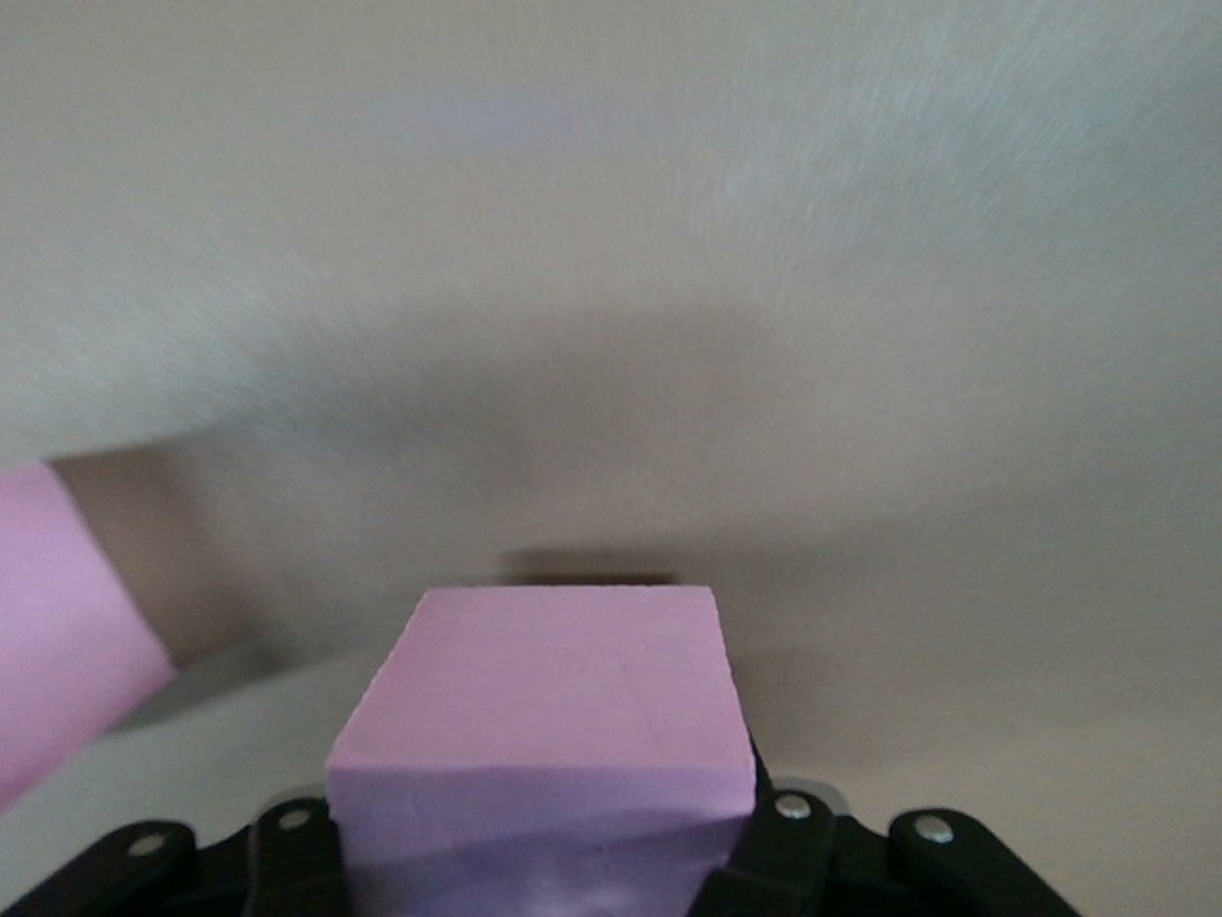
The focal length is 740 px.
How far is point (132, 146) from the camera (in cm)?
15.7
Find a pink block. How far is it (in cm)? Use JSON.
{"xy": [541, 759], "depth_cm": 10.1}
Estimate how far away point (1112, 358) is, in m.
0.157
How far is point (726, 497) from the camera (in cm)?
17.0
